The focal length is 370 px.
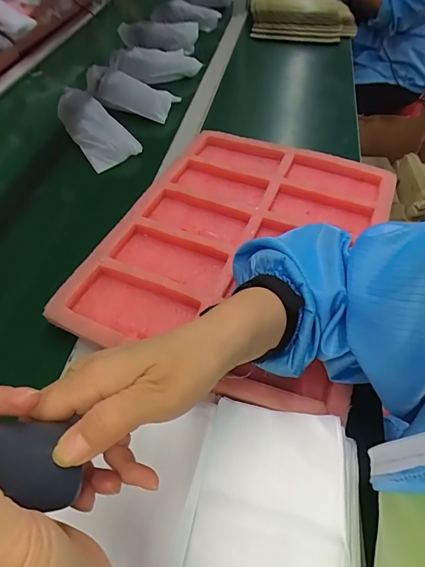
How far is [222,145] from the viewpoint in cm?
63.6

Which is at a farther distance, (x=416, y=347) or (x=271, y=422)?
(x=271, y=422)

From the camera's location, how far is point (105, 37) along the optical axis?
108.4 centimetres

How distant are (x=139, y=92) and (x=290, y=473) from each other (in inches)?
26.73

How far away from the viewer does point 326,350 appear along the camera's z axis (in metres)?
0.333

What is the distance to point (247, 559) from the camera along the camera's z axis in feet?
0.931

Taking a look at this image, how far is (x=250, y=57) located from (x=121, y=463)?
111.9 centimetres

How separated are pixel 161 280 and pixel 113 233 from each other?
10.1cm

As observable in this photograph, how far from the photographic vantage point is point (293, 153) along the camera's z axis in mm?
600

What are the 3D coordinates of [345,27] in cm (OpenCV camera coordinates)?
(35.1, -67.5, 98.6)

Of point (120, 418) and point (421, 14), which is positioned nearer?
point (120, 418)

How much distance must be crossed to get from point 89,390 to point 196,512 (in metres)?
0.175

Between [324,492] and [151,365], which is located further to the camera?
[324,492]

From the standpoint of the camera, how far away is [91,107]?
2.138 feet

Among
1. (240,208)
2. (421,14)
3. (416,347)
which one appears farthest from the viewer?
(421,14)

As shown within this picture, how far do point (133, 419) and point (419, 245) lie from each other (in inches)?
9.56

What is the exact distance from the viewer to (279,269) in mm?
332

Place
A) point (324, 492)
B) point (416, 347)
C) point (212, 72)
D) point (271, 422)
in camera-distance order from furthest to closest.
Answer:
1. point (212, 72)
2. point (271, 422)
3. point (324, 492)
4. point (416, 347)

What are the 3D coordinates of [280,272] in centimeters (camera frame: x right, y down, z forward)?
(6.1, -0.9, 33.0)

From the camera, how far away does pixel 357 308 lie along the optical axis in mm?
299

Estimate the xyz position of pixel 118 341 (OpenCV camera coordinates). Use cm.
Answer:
(-9.9, 6.1, 39.4)

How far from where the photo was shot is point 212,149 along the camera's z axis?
63.7 cm

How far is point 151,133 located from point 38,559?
69.5 cm
